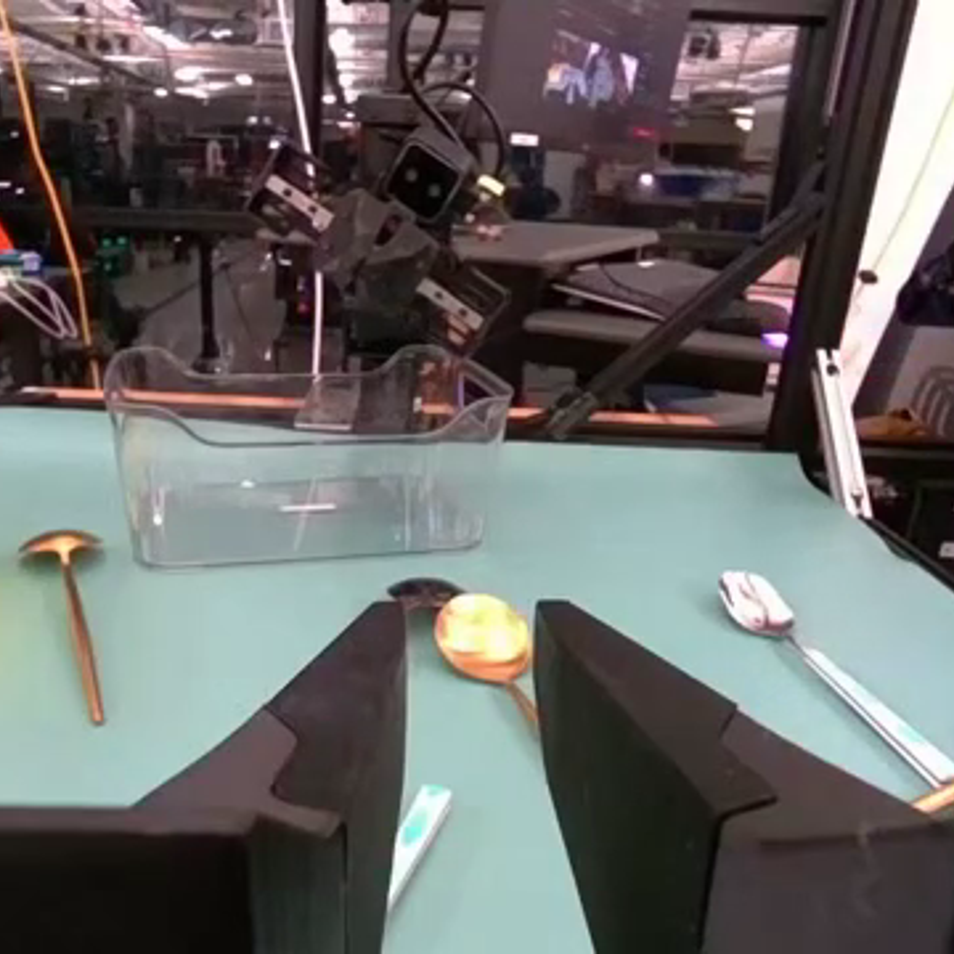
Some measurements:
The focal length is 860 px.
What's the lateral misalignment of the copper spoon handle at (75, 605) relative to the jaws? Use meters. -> It comes to 0.180m to the left.
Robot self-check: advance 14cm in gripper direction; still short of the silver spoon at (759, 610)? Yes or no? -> yes
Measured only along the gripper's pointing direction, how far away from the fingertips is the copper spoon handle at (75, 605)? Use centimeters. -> Estimated 31.7cm.
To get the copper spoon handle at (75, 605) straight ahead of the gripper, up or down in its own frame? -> Go down.
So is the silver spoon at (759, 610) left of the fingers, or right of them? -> The answer is right.
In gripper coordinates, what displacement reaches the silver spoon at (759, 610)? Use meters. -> The gripper should go 0.200m to the right, 0.176m down and 0.336m forward.
